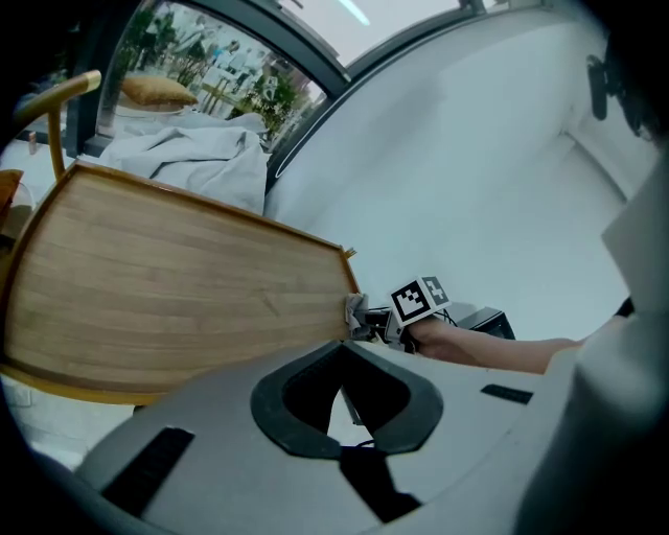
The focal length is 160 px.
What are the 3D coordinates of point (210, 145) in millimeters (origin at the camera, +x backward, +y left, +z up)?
(-356, 411, 390)

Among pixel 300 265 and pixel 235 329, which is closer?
pixel 235 329

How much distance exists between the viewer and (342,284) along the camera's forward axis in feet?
1.348

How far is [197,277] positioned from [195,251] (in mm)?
42

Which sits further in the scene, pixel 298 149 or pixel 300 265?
pixel 298 149

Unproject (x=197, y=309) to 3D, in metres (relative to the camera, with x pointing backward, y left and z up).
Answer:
(-0.154, 0.173, -0.055)

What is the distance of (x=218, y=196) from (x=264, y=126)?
603 mm

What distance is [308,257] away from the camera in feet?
1.204

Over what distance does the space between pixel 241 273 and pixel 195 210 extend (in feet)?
0.446

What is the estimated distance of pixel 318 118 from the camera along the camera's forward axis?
1.478 ft

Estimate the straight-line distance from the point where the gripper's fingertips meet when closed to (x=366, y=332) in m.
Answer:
0.243

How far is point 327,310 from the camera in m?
0.323

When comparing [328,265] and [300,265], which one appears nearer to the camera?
[300,265]

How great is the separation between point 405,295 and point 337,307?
0.526 ft

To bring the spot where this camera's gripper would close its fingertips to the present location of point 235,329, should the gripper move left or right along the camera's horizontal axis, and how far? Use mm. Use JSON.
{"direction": "left", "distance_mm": 142}

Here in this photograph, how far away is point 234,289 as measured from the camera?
206mm

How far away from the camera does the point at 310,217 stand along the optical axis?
1.885 ft

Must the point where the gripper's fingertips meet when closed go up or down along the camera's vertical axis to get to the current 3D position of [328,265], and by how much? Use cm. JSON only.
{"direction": "up", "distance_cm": 5.2}

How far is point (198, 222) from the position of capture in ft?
0.658

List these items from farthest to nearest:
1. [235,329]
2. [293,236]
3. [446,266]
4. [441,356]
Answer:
[446,266] > [293,236] > [441,356] > [235,329]

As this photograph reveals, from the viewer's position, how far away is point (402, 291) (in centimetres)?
24.7

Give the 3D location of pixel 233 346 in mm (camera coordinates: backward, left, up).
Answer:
(-167, 131, -103)

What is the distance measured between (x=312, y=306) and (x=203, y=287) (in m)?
0.188

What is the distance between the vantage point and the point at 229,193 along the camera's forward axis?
1.156 feet

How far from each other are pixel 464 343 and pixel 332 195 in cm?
53.9

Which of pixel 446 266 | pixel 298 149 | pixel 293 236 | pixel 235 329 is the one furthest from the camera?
pixel 446 266

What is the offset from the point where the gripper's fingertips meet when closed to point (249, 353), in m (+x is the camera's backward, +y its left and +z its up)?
(-0.067, 0.123, -0.063)
